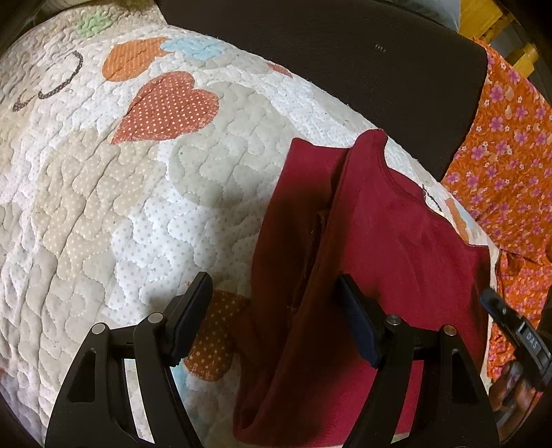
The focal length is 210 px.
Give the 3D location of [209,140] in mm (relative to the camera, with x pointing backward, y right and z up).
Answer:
(-148, -49, 65)

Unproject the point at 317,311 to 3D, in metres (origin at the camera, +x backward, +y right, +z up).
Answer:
(-0.102, 0.023, -0.044)

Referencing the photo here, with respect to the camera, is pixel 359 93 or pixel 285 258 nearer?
pixel 285 258

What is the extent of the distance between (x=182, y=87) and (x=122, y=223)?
0.136 metres

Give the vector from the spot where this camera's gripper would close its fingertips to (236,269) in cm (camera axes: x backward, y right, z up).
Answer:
(-0.2, -2.3, 0.7)

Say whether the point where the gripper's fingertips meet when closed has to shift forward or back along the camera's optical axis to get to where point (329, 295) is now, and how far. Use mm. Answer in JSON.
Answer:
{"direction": "back", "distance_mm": 24}

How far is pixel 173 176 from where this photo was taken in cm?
13.2

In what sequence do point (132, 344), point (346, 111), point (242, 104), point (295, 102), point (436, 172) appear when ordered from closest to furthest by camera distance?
point (132, 344), point (242, 104), point (295, 102), point (346, 111), point (436, 172)

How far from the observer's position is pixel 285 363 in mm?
89

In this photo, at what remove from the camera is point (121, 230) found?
109 millimetres

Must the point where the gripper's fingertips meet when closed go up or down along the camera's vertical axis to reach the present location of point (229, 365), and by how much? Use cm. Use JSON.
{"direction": "down", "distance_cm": 5.4}

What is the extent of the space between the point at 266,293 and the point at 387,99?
0.322 metres

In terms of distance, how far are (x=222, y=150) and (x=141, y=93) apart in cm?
10.2

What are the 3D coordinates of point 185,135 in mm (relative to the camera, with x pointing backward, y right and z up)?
(-142, -67, 69)

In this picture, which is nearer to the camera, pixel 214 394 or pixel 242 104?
pixel 214 394

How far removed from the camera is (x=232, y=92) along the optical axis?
0.564 ft

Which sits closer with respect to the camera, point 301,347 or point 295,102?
point 301,347

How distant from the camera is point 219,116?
0.518 ft

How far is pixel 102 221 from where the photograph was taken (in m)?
0.104

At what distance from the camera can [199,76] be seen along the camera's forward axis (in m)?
0.165

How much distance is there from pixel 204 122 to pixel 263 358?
173 millimetres

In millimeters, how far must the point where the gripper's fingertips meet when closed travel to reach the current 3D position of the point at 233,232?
40

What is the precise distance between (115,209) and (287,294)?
12.4 cm

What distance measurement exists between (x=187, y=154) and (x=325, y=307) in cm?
13.5

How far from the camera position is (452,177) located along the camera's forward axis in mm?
306

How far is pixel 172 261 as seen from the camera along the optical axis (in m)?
0.117

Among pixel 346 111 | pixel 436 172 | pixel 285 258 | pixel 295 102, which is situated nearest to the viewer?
pixel 285 258
